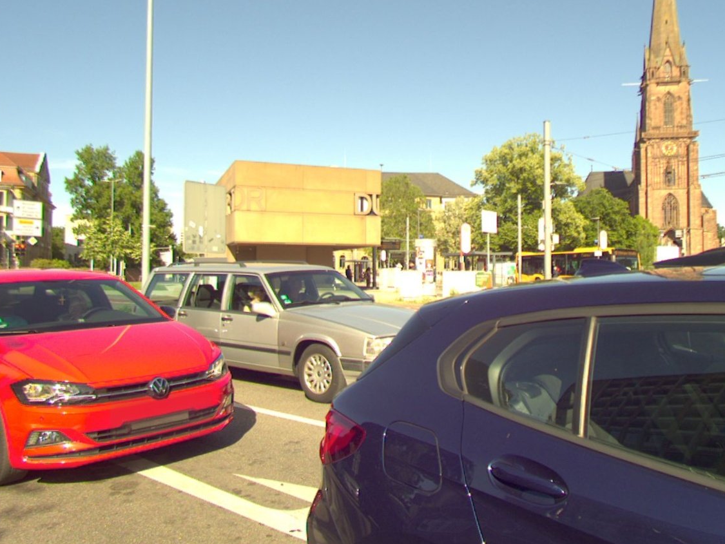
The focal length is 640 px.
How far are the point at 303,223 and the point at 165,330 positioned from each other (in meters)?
34.1

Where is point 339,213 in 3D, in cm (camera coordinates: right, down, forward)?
(-142, -357, 3990)

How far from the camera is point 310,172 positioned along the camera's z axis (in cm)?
3934

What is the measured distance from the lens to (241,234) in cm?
3804

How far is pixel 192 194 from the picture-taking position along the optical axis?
14975mm

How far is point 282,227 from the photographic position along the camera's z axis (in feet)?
127

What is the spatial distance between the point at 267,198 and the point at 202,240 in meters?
23.7

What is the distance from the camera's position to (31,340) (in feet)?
15.5

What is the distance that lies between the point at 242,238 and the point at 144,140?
71.0 feet

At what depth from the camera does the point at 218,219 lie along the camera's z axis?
15449mm

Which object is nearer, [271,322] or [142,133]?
[271,322]

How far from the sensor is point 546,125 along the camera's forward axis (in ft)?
81.8

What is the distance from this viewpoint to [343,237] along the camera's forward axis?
39932mm

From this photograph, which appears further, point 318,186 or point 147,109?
point 318,186

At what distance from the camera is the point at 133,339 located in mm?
4995

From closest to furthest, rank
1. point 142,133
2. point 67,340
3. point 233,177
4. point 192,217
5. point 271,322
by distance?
point 67,340 < point 271,322 < point 192,217 < point 142,133 < point 233,177

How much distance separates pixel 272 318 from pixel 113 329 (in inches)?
92.3

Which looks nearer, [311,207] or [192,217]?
[192,217]

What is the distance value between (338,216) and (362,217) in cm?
154

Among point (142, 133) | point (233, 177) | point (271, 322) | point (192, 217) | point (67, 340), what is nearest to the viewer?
point (67, 340)

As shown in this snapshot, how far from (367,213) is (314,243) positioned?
3837mm

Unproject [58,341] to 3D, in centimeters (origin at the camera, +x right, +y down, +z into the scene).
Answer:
(-216, 47, 475)

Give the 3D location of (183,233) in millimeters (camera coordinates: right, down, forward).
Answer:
(-4010, -861, 14751)
